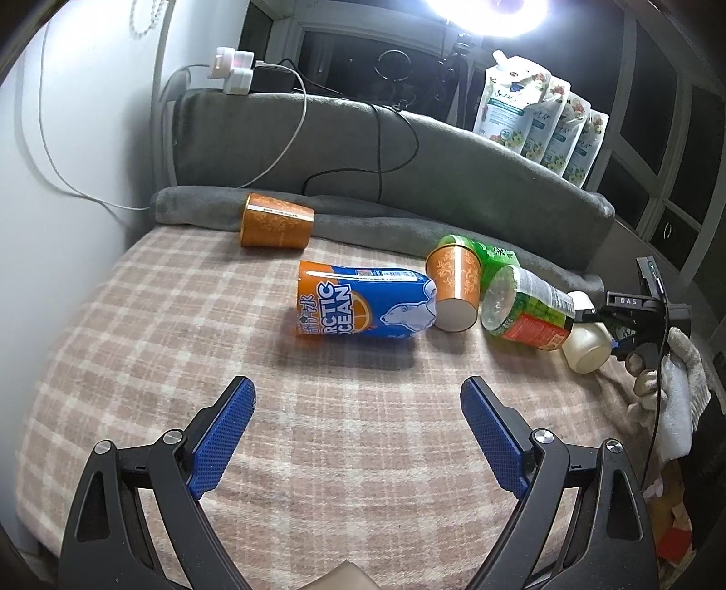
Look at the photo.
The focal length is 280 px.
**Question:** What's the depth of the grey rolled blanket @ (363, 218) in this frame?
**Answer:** 37.8 centimetres

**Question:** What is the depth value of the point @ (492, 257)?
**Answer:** 34.2 centimetres

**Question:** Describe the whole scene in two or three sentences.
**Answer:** A surface covered with a brown and cream plaid cloth holds paper cups and several drink or food containers lying about. Grey fabric runs along the back, with white pouches and a bright light above it near dark windows. Two black gripper fingers with blue pads reach in from the bottom, and another device held by a gloved hand is at the right.

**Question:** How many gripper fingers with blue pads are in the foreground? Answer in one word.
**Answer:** Two

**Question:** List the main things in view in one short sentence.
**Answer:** There are orange-brown paper cups, a blue and orange Arctic Ocean container, a clear container with a green and red label, a green container, a white container, white pouches, cables, a bright light, a plaid cloth, grey fabric, a gloved hand and gripper devices.

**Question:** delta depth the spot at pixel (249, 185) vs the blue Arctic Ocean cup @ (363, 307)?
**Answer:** 15.1 centimetres

